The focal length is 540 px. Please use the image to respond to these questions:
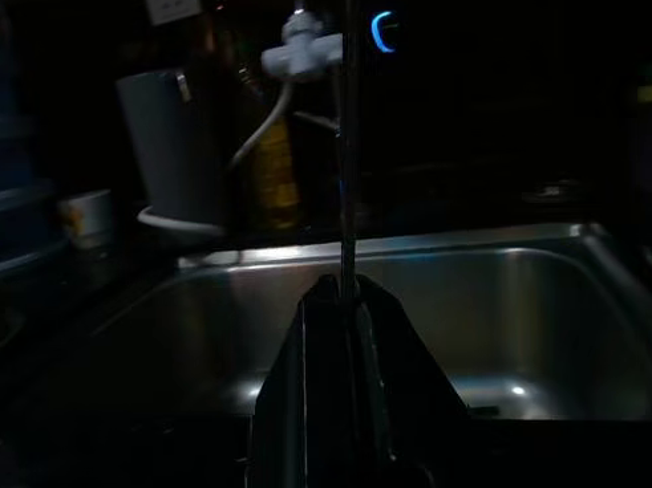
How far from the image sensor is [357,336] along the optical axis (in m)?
0.085

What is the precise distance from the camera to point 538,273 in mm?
568

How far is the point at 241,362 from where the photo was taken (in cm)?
70.2

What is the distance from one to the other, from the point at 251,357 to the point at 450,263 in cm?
28.2

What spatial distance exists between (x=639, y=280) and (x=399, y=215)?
31.3cm

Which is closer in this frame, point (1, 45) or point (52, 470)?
point (52, 470)

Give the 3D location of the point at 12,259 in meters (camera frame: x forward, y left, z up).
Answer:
(0.722, 0.436, -0.022)

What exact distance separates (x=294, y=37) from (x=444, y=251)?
287mm

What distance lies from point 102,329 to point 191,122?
276mm

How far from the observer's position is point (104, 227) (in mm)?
800

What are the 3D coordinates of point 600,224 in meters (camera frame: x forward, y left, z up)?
(0.547, -0.275, 0.020)

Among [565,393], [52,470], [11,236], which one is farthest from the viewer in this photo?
[11,236]

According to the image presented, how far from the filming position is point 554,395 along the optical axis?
0.565 m

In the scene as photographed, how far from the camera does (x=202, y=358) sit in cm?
68.8

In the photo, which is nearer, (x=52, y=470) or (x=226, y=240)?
(x=52, y=470)

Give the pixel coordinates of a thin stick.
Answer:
(351,106)

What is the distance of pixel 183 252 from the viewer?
719mm

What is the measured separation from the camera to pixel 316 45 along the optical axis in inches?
18.74
